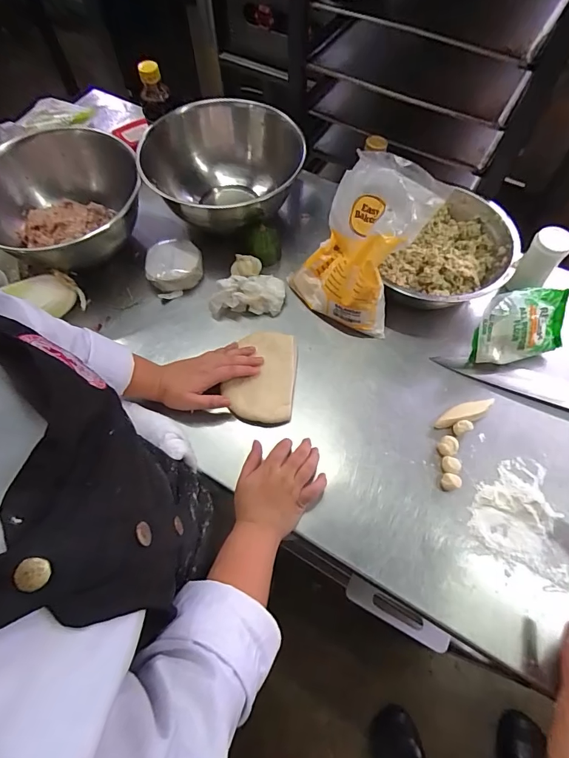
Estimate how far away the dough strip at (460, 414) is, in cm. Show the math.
Edges: (435, 421), (492, 405)
Actual size ~ 8.4 cm
Apparent size = sqrt((492 - 435)**2 + (421 - 405)**2) = 59 px
Focal length ~ 420 px
Distance from the camera = focal length * actual size / apparent size = 420 * 8.4 / 59 = 59.8 cm
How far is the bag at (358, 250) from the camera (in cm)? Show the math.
Edges: (407, 159), (330, 319)
Actual size ~ 25.9 cm
Apparent size = sqrt((407 - 330)**2 + (319 - 159)**2) = 178 px
Distance from the camera = focal length * actual size / apparent size = 420 * 25.9 / 178 = 61.1 cm
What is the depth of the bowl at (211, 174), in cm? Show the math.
Edges: (136, 163), (304, 163)
Actual size ~ 29.4 cm
Apparent size = 304 - 136 = 168 px
Distance from the camera = focal length * actual size / apparent size = 420 * 29.4 / 168 = 73.5 cm
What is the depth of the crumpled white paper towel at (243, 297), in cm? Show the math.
Edges: (211, 298), (286, 295)
Actual size ~ 12.1 cm
Apparent size = sqrt((286 - 211)**2 + (298 - 295)**2) = 75 px
Distance from the camera = focal length * actual size / apparent size = 420 * 12.1 / 75 = 67.8 cm
